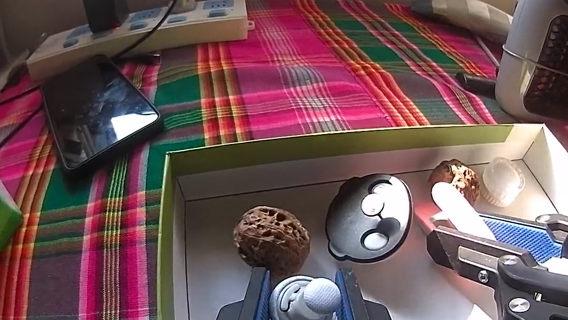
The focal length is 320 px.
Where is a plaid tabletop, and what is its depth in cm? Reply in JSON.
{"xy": [303, 61], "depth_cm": 26.2}
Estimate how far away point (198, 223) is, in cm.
15.1
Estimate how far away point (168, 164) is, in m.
0.130
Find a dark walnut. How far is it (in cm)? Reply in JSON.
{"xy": [272, 240], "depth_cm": 11.8}
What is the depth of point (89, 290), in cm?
12.4
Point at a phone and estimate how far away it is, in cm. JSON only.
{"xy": [100, 113], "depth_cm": 19.2}
